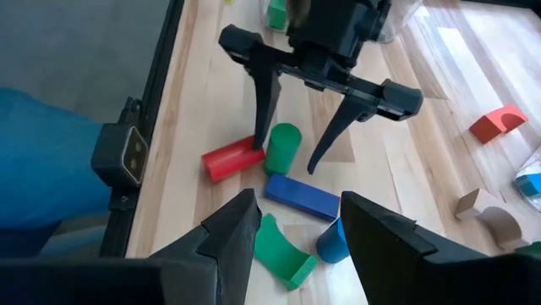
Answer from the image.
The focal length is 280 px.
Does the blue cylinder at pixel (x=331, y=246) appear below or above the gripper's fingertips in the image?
The blue cylinder at pixel (x=331, y=246) appears below the gripper's fingertips in the image.
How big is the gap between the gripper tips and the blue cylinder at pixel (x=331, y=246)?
It's 14.2 cm.
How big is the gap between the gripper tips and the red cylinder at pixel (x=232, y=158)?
It's 17.3 cm.
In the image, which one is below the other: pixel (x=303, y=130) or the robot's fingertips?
In the image, the robot's fingertips are below pixel (x=303, y=130).
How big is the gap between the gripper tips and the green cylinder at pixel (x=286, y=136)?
It's 15.0 cm.
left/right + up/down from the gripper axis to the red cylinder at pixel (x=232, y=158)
You'd move 5.4 cm left and 4.4 cm down.
